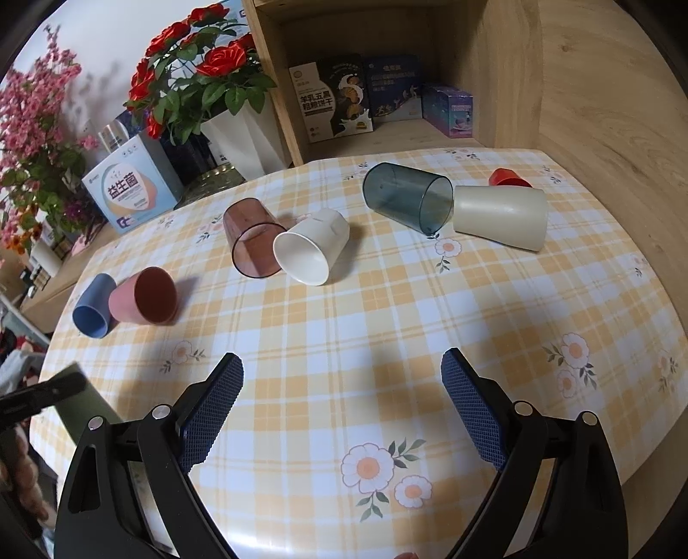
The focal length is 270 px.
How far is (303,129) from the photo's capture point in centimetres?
54.7

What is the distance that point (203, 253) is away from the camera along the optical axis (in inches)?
14.44

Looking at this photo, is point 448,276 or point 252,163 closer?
point 448,276

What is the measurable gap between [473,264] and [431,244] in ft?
0.177

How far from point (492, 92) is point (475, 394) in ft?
1.887

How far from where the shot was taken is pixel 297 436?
18.5cm

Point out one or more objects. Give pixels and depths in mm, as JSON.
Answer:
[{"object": "red cup", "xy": [508, 177], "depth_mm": 266}, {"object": "light blue box", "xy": [133, 184], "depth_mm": 509}, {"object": "wooden shelf", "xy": [387, 133], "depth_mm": 591}]

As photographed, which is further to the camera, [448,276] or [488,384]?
[448,276]

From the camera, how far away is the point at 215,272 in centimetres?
33.1

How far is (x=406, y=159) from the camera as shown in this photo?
43.2 cm

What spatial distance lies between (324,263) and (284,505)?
229mm

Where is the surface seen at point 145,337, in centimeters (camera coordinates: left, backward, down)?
(26.1, -28.4, 6.9)

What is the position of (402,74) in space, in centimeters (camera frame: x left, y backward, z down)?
(-17.0, -53.9, -57.6)

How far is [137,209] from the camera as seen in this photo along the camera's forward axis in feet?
1.862

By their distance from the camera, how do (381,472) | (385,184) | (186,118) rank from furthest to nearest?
(186,118) > (385,184) > (381,472)

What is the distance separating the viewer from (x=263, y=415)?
7.92 inches

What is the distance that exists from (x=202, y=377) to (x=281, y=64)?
0.553 metres

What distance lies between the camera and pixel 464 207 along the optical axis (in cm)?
25.3
